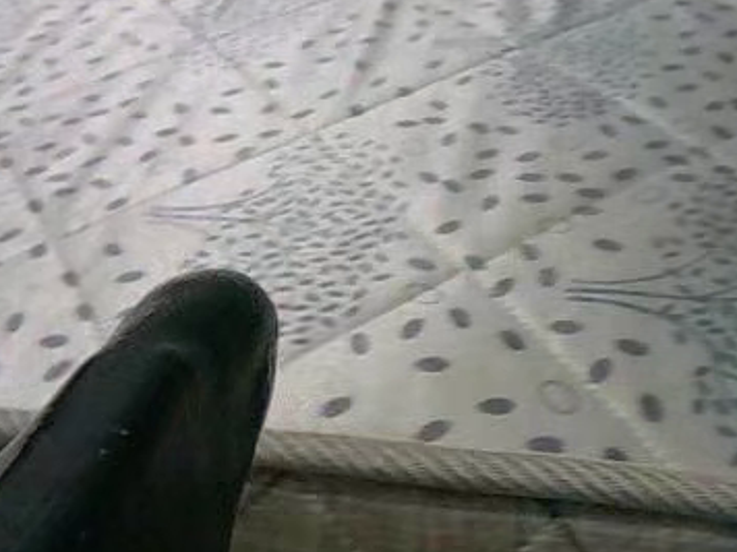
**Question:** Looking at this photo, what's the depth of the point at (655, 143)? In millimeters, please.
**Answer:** Close to 294 millimeters.

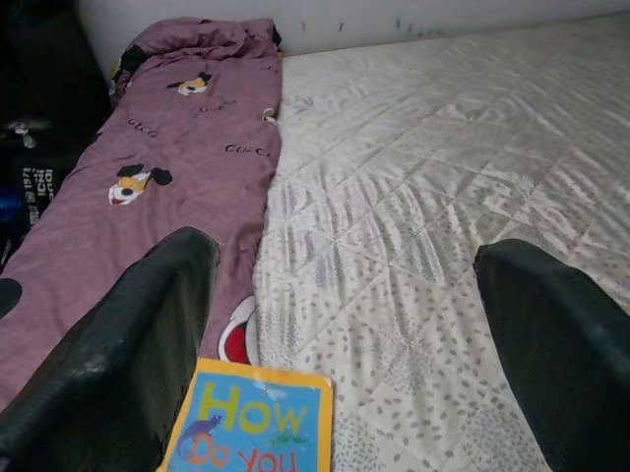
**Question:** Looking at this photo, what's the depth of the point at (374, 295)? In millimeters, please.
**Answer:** Close to 542 millimeters.

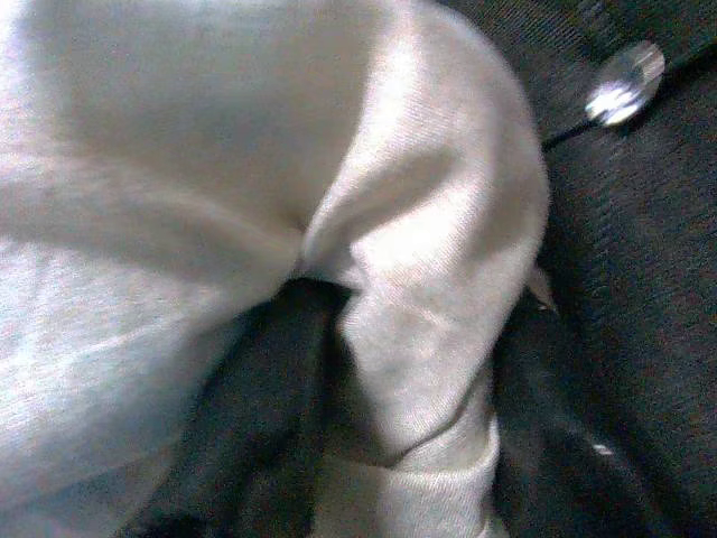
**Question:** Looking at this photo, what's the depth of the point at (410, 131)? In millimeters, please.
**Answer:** Close to 65 millimeters.

